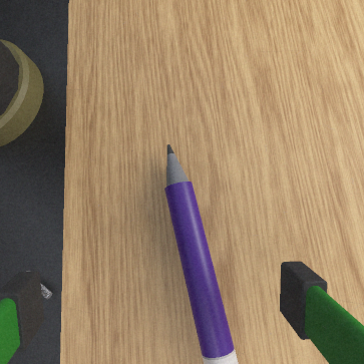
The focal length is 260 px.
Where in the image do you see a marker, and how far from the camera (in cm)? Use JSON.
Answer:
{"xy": [199, 272], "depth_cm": 14.4}

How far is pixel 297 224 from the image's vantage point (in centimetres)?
16.1

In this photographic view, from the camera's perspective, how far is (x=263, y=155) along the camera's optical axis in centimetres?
17.3

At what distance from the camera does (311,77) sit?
0.18 m

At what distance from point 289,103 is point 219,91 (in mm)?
47

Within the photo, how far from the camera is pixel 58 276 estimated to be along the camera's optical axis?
0.17 meters

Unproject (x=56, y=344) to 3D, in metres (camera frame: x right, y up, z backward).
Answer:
(-0.080, -0.103, -0.161)

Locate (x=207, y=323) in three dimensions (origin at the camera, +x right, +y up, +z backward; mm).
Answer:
(13, -74, -138)

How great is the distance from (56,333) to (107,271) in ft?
0.17

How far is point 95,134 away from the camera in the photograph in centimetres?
19.0

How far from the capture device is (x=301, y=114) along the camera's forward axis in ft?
0.58

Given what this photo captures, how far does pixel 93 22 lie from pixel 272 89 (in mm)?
157

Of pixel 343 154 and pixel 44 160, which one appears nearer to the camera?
pixel 343 154

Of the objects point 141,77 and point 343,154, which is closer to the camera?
point 343,154

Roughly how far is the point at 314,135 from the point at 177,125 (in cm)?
8.9

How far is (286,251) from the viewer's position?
15.8 centimetres

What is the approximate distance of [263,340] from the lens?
150mm
